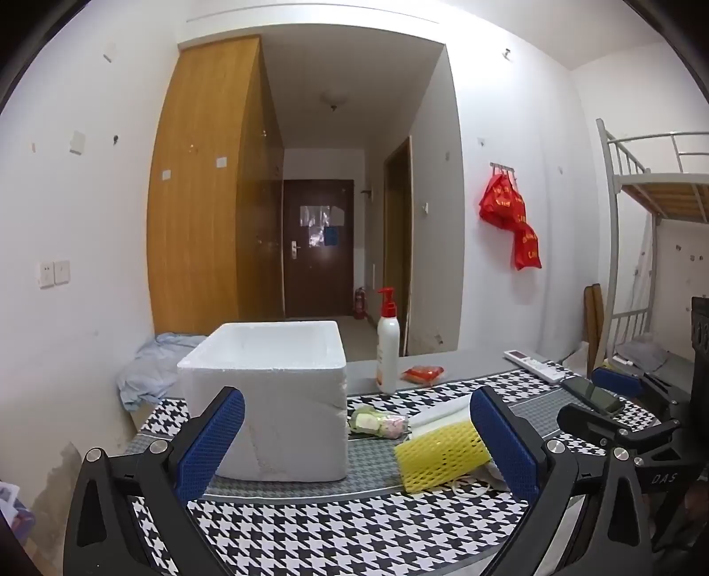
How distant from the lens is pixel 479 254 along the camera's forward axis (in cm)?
147.8

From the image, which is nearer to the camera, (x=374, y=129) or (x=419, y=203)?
(x=419, y=203)

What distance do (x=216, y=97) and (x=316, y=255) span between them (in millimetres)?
2868

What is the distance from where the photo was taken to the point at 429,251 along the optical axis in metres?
1.933

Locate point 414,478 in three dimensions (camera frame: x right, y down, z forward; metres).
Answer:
(0.067, 0.199, 0.268)

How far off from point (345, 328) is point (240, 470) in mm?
3210

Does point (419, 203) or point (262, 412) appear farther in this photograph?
point (419, 203)

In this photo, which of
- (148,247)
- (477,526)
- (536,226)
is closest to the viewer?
(477,526)

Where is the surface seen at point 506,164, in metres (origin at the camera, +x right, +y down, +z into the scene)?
(0.964, -0.928, 1.388)

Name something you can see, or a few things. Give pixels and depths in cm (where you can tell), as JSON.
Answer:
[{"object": "houndstooth table cloth", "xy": [337, 532], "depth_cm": 21.0}, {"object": "white foam box", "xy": [270, 399], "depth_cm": 25.0}, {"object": "yellow foam net", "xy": [441, 454]}, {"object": "red packet", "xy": [423, 373], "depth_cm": 54.5}, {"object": "white pump bottle", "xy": [388, 350], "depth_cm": 48.8}]

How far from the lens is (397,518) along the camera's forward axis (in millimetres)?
229

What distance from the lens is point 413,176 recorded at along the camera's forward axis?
209.8 centimetres

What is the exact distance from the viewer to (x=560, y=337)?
176.0 cm

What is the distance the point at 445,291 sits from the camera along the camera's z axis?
5.677 feet

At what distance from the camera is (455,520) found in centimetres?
21.4

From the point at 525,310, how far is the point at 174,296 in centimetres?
224.1

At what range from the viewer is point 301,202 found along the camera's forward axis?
3.718 m

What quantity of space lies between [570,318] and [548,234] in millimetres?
761
